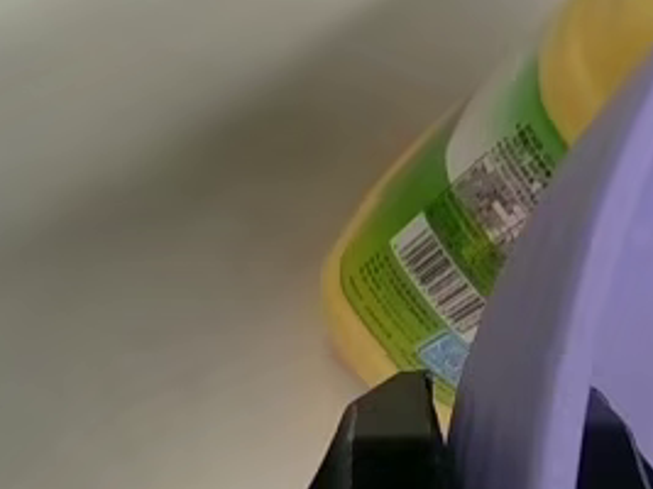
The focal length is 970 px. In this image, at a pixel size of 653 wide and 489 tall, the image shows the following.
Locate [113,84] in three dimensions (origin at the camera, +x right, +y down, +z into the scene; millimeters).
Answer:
(-63, -47, 298)

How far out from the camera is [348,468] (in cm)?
7.0

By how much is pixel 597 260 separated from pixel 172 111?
0.808ft

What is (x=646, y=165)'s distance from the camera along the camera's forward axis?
69mm

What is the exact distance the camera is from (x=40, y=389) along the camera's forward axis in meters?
0.251

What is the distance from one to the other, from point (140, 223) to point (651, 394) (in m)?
0.188

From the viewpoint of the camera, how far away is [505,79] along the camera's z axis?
201 millimetres

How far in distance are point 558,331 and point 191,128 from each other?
0.244 m

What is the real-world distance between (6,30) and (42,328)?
93 mm

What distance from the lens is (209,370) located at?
266mm

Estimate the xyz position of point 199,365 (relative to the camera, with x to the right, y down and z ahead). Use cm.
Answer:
(-3.4, 3.3, 26.6)

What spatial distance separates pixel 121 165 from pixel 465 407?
0.221 metres

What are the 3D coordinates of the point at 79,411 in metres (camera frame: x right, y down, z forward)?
(-0.063, 0.043, 0.251)

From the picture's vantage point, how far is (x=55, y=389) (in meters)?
0.252

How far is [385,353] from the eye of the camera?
9.48 inches

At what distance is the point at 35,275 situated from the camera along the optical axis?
0.264 metres

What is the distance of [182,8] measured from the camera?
0.319m
